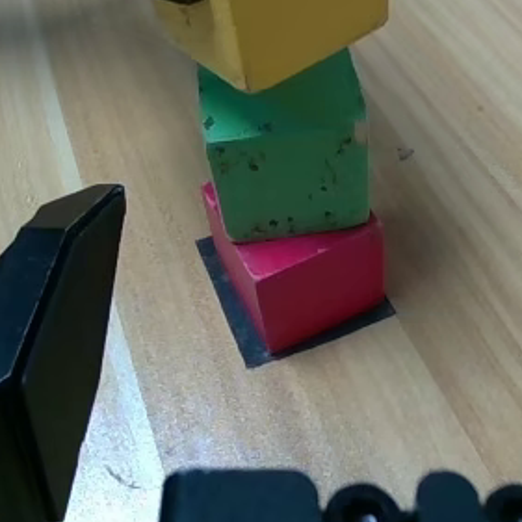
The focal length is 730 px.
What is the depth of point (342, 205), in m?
0.196
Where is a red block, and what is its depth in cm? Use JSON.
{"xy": [300, 285], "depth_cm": 20.4}
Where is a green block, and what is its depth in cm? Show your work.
Position in the image: (287, 145)
Endpoints: (209, 156), (366, 137)
Span in pixels = √((366 − 209)² + (156 − 137)²) = 158 px
True span ≈ 3.9 cm
Depth = focal length × true span / span in pixels = 730 × 3.9 / 158 = 18.0 cm
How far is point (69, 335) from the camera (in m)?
0.099
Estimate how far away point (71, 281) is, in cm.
10.0
